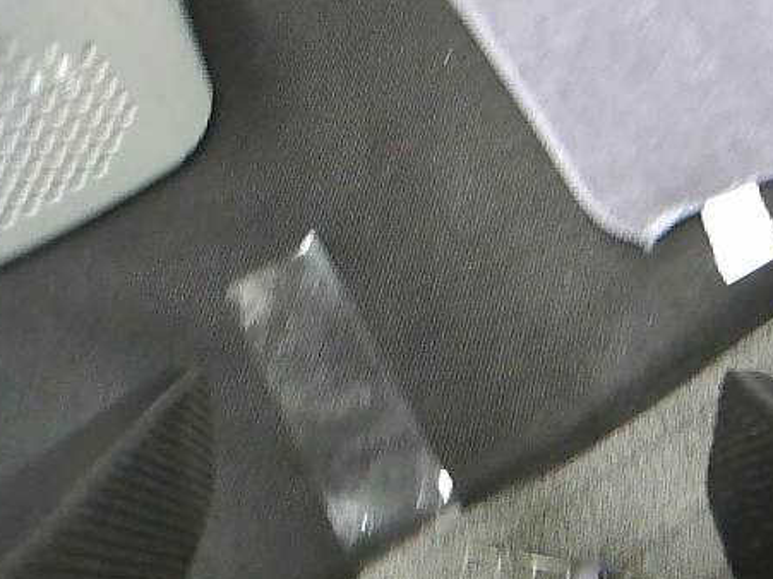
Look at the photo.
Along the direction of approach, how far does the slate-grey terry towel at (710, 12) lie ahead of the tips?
33.8 cm in the pointing direction.

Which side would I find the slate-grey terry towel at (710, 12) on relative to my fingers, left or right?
For the slate-grey terry towel at (710, 12), it's right.

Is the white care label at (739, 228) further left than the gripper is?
No

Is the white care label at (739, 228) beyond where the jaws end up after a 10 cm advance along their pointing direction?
Yes

